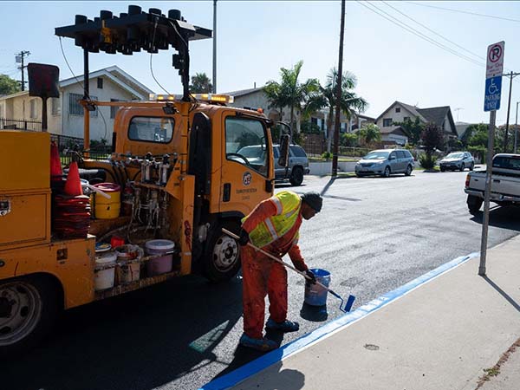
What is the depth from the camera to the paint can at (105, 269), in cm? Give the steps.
Edges: (105, 252), (104, 290)
Actual span across the line of sight ≈ 36.1 cm
Apparent span = √((105 - 104)² + (290 - 252)²) = 38 px
Focal length ≈ 480 px
Distance = focal length · actual span / apparent span = 480 · 36.1 / 38 = 456.0 cm
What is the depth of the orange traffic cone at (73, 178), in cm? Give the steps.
Edges: (71, 161), (78, 195)
Actual span across the line of sight ≈ 30.7 cm
Apparent span = √((78 - 71)² + (195 - 161)²) = 35 px
Distance = focal length · actual span / apparent span = 480 · 30.7 / 35 = 421.0 cm
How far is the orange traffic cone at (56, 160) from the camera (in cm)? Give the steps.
Edges: (55, 141), (55, 180)
Actual span across the line of sight ≈ 33.8 cm
Apparent span = 180 - 141 = 39 px
Distance = focal length · actual span / apparent span = 480 · 33.8 / 39 = 416.0 cm
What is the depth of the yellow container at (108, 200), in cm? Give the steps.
Edges: (106, 182), (106, 219)
Actual span across the line of sight ≈ 39.2 cm
Apparent span = 219 - 182 = 37 px
Distance = focal length · actual span / apparent span = 480 · 39.2 / 37 = 508.5 cm
